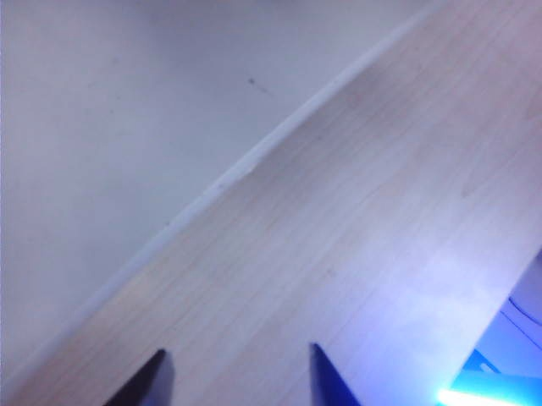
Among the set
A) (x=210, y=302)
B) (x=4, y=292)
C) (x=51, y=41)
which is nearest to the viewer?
(x=4, y=292)

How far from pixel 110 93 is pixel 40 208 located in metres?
0.051

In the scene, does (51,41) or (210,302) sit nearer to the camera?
(51,41)

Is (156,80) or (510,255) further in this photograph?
(510,255)

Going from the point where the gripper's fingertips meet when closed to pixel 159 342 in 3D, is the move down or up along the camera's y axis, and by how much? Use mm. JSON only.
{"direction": "down", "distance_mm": 30}

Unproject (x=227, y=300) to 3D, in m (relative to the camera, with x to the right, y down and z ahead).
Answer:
(-0.026, 0.050, 0.199)

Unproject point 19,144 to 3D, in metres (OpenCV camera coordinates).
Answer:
(-0.096, -0.022, 0.144)

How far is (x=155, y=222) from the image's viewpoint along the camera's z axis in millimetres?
146

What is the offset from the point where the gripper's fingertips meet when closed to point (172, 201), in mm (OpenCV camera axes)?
(-32, -39, 53)

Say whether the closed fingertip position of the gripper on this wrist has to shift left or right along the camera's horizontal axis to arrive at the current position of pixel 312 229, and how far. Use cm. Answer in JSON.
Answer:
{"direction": "right", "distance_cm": 2.9}

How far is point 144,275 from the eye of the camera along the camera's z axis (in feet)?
0.641

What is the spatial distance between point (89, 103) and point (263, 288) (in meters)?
0.119

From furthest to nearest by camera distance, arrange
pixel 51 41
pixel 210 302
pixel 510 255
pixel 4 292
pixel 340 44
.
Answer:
pixel 510 255 → pixel 210 302 → pixel 340 44 → pixel 51 41 → pixel 4 292

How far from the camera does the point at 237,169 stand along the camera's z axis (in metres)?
0.155

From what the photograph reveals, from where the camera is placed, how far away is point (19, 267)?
135 millimetres

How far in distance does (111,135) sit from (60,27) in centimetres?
5.1

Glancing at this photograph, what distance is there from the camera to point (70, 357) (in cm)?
18.2

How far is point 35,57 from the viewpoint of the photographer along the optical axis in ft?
0.497

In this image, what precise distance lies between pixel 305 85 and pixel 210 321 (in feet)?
0.407

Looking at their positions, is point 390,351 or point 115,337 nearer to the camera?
point 115,337

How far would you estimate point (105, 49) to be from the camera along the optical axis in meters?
0.157

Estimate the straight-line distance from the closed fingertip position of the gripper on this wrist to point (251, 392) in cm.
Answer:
11.2

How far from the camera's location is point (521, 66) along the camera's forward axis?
0.264 meters

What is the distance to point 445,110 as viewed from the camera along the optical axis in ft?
0.809

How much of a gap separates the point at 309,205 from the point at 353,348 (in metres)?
0.080

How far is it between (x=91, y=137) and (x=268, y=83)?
75mm

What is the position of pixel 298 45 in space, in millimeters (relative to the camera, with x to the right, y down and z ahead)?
(9, -71, 172)
